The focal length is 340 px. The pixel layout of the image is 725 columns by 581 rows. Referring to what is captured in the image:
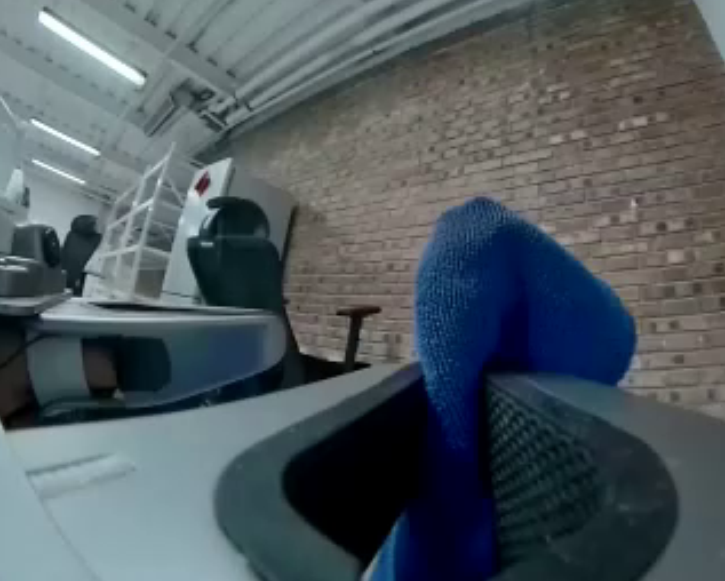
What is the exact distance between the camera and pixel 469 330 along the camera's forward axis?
10.1cm

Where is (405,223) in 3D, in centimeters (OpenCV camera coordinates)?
(20.8, -32.9, 168.9)

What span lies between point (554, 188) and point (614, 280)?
43.7cm

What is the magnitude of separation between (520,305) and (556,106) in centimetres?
154.5

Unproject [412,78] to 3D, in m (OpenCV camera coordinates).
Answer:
(0.257, -1.277, 1.836)

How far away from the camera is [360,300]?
1830 millimetres

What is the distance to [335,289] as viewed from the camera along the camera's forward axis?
6.465ft

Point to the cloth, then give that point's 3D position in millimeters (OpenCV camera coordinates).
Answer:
[467,410], at (30, 37, 103)

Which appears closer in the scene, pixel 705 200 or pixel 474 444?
pixel 474 444

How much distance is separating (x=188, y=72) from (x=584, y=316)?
3.713m

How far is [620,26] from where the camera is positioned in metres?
0.959

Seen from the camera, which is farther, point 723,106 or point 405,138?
point 405,138

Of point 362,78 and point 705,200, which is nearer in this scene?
point 705,200

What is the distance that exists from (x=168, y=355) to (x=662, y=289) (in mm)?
1275

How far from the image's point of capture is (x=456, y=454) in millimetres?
105

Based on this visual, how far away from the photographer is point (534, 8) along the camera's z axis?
4.236 ft

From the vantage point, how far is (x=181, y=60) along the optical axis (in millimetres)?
2676

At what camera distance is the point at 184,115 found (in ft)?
11.027
